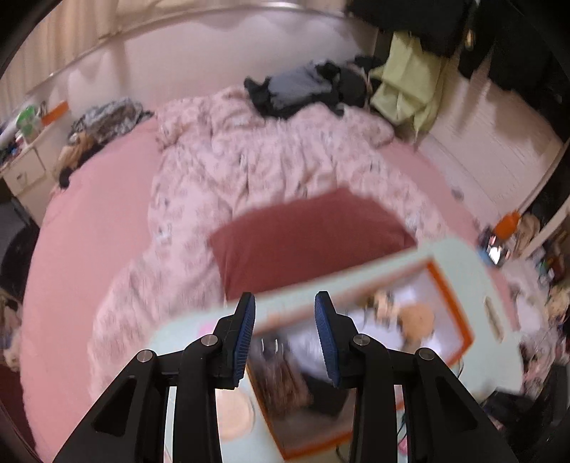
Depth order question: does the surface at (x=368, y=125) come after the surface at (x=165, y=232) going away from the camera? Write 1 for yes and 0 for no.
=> 1
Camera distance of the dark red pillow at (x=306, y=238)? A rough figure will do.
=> ~294 millimeters
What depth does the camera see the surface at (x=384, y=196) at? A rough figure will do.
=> ~572 millimeters
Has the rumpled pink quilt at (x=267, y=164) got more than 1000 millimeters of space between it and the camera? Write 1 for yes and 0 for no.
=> 0
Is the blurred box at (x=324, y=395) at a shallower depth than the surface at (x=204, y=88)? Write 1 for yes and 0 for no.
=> 1
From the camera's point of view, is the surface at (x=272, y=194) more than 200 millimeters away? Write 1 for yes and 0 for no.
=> 1
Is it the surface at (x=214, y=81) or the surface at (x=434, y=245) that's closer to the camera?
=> the surface at (x=434, y=245)
